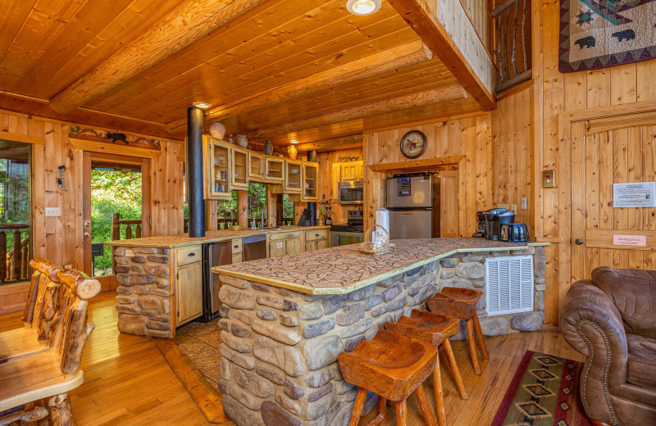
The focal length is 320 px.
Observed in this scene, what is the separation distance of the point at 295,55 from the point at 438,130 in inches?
94.6

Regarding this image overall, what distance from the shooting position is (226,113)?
3754 millimetres

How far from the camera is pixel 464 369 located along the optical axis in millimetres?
2357

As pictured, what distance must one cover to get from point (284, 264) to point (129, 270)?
1953 millimetres

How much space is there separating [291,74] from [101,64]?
1605 mm

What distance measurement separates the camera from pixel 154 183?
15.7ft

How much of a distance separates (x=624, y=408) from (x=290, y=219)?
526cm

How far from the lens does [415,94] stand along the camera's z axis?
3422 millimetres

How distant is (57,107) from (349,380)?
4.06 metres

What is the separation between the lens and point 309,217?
18.5 ft

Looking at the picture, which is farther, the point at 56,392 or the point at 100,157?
the point at 100,157

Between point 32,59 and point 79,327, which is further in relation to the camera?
point 32,59

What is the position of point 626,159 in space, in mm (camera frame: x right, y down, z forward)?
(2657, -477, 2814)

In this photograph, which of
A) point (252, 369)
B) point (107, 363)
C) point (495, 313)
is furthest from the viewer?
point (495, 313)

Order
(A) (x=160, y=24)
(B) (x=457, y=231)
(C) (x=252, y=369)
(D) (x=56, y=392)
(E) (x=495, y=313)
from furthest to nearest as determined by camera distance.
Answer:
(B) (x=457, y=231), (E) (x=495, y=313), (A) (x=160, y=24), (C) (x=252, y=369), (D) (x=56, y=392)

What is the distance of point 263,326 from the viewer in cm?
164

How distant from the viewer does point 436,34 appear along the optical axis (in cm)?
203

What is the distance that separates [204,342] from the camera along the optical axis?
2.91 m

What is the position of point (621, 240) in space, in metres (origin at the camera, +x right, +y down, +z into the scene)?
(2.63, 0.25, 2.83)

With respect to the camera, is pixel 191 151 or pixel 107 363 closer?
pixel 107 363

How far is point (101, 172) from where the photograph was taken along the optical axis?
14.5ft

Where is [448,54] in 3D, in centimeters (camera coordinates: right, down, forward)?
(88, -116, 231)

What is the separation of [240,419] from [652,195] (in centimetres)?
366
